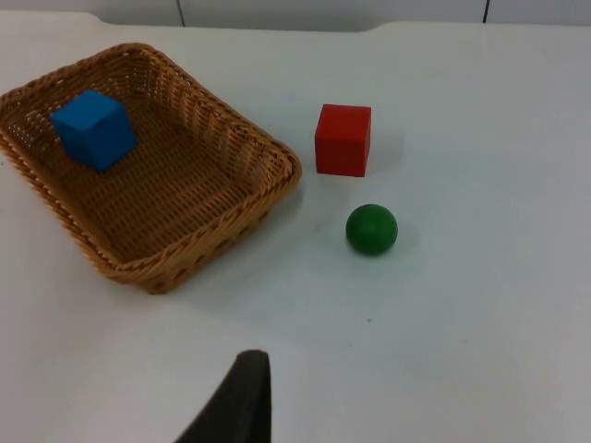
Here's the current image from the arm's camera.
**How far does the camera sit from the red cube at 342,138? I need it in metres.**
0.510

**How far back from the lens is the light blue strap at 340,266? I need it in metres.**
not in view

**The basket at 277,156: less than 0.26 metres from camera? Yes or no?**
no

**Locate the green ball with one point.**
371,229

